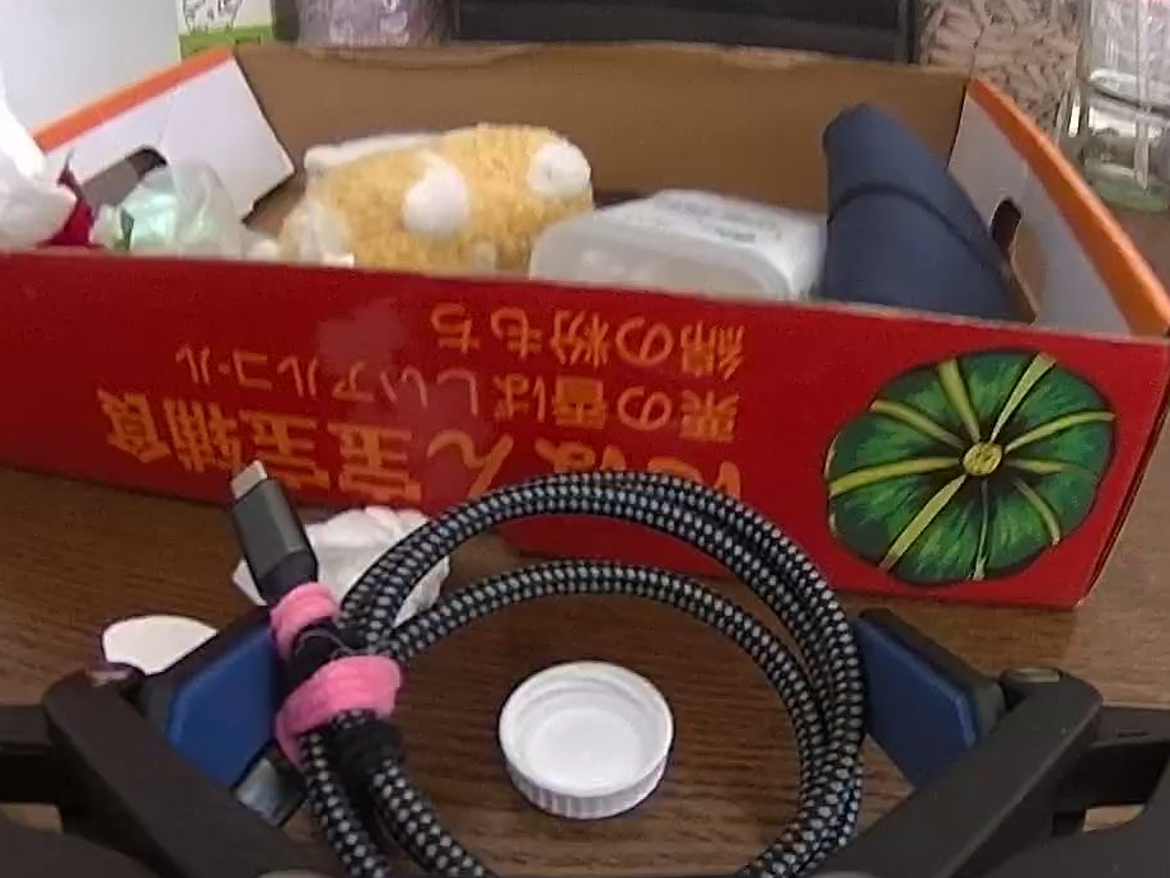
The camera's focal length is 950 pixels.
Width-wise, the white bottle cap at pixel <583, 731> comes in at 3.0 centimetres.
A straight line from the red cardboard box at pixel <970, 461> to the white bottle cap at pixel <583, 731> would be 9.1 centimetres long.
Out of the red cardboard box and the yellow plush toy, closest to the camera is the red cardboard box.
